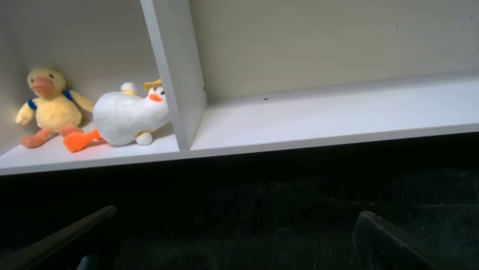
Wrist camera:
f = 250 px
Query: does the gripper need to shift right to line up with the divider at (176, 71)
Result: no
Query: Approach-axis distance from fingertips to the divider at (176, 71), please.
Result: 23.7 centimeters forward.
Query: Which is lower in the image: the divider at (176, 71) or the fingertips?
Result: The fingertips.
